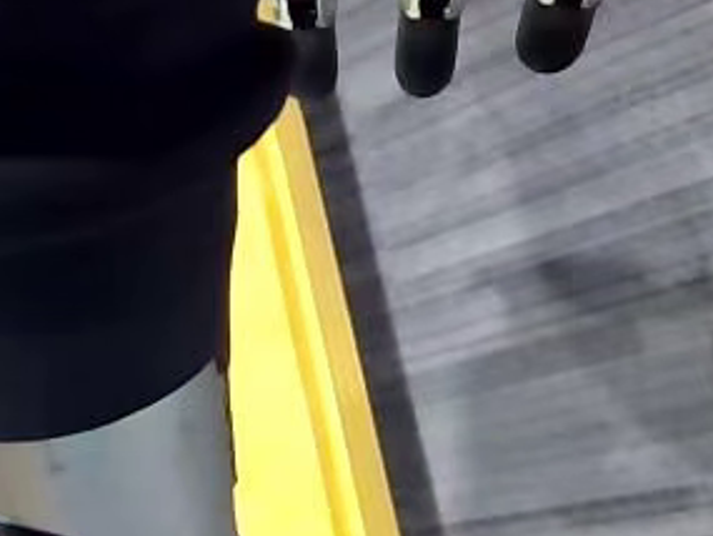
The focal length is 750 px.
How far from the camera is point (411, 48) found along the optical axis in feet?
0.63

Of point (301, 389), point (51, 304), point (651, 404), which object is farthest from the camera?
point (651, 404)

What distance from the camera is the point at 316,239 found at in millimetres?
571

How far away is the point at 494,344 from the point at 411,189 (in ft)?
0.52

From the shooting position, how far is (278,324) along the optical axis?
1.672 ft

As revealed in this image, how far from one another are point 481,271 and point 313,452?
24.2 cm

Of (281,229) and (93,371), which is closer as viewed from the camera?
(93,371)

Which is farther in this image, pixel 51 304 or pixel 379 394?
pixel 379 394

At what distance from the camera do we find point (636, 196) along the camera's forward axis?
23.87 inches

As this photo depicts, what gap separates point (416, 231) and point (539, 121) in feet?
0.46

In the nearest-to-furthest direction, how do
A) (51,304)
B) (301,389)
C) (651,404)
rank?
(51,304)
(301,389)
(651,404)

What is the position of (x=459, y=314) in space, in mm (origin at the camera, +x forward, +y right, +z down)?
(659, 87, 39)

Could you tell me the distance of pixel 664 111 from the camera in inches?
23.76

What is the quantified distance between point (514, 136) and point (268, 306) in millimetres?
276

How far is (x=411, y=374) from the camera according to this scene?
67.2 cm

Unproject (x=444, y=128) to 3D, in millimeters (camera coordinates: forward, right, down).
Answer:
(682, 77, -124)

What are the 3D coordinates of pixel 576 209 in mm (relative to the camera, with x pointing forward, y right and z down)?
(625, 177, -48)

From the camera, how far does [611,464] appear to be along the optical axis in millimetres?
597

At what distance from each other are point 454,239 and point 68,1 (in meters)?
0.63

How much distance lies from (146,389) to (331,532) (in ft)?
1.46

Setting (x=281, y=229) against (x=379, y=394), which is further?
(x=379, y=394)

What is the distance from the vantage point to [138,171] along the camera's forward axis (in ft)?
0.17

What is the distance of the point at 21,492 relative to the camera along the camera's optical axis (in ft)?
0.20
